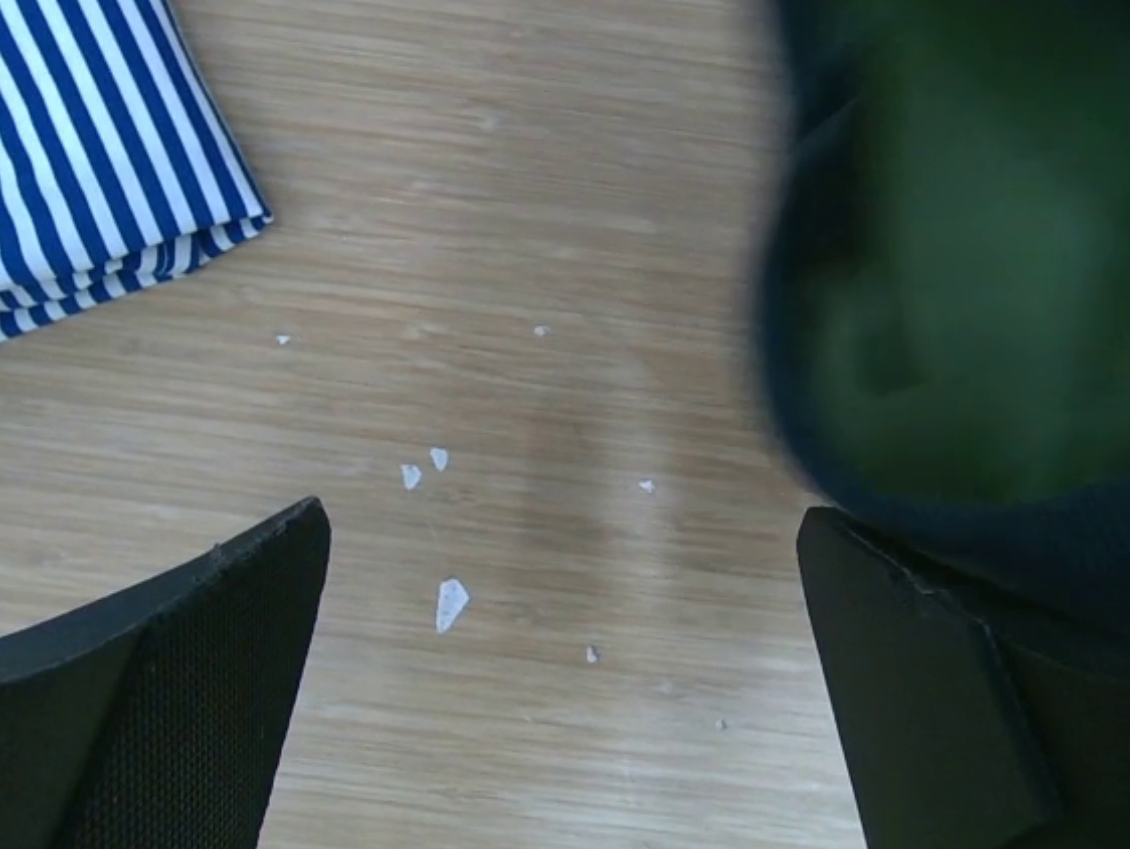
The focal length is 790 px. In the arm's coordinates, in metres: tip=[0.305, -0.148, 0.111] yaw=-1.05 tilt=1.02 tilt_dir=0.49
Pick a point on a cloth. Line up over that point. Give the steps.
Cloth: at (97, 182)
Where the gripper would land: (560, 537)
Error right in the picture ≈ -0.128 m
Error up in the picture ≈ 0.096 m
Picture right, in the arm's axes = (cos(yaw), sin(yaw)) = (cos(-1.05), sin(-1.05)) = (0.498, -0.867)
Picture up, in the arm's axes = (-sin(yaw), cos(yaw)) = (0.867, 0.498)
Move = error right × picture right + error up × picture up = -0.128 × (0.498, -0.867) + 0.096 × (0.867, 0.498) = (0.019, 0.159) m
New position = tip + move = (0.305, -0.148) + (0.019, 0.159) = (0.324, 0.011) m
Length of the move = √(0.019² + 0.159²) = 0.160 m
Lined up before the move (within 0.02 m)? 0.160 ≥ 0.02, so no
